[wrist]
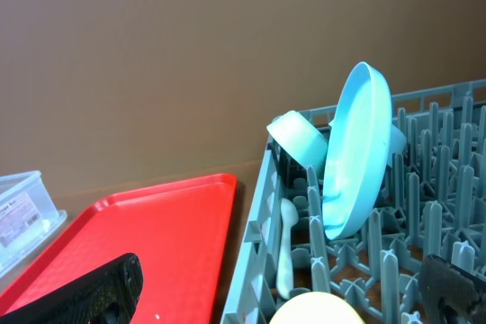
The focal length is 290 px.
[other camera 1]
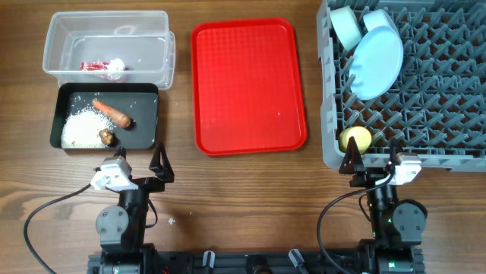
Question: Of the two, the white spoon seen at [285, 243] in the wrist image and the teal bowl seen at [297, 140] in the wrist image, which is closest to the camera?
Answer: white spoon

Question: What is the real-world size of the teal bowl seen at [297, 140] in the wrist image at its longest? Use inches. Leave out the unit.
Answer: 3.7

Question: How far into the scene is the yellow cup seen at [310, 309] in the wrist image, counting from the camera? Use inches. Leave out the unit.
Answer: 7.5

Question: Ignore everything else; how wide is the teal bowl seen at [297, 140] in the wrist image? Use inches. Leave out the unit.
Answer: 2.1

